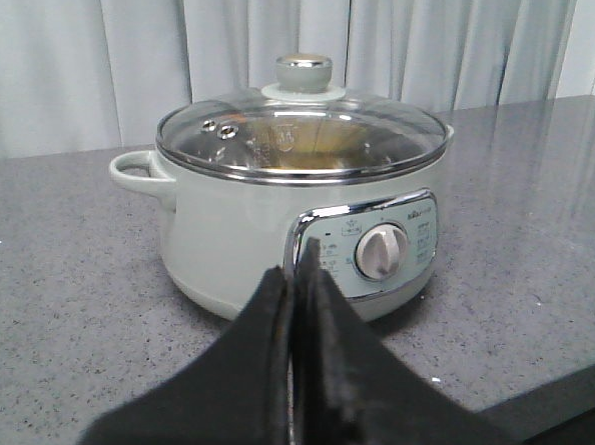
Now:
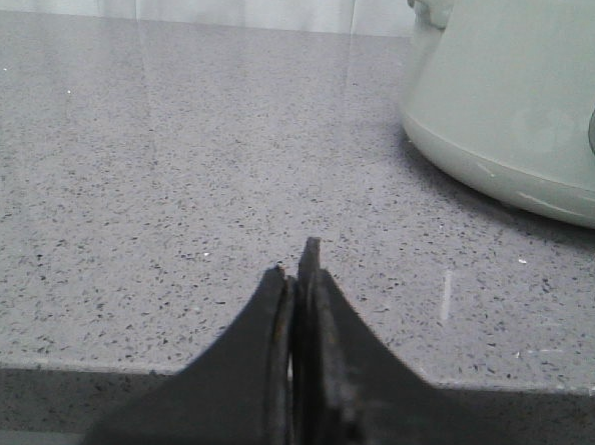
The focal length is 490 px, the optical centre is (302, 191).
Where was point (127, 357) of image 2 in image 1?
out of view
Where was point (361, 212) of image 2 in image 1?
[141, 371]
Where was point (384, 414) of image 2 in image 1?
on the gripper
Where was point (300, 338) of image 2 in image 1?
on the gripper
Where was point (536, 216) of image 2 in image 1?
hidden
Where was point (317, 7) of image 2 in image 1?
[81, 129]
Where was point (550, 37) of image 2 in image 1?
[243, 220]
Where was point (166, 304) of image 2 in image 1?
out of view
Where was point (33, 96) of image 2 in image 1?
out of view
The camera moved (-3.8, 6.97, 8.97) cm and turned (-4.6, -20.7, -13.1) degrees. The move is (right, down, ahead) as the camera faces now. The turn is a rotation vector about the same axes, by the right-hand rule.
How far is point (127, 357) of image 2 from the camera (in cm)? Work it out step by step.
In image 1: out of view, so can't triangulate
Depth ≈ 18.2 cm
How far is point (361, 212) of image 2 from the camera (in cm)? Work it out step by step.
In image 1: (141, 371)
Lens distortion: small
With the camera's turn undone = (141, 371) rotated by (4.6, 20.7, 13.1) degrees = (295, 300)
Parallax in y = 300 − 212 = 88 px
Pixels from centre = 300 − 191 = 109 px
Depth = (focal length × move down − pixels from centre × move ahead) ÷ parallax = (490 × 6.97 − 109 × 8.97) ÷ 88 = (3415.3 − 977.73) ÷ 88 = 2437.57 ÷ 88 = 27.7 cm
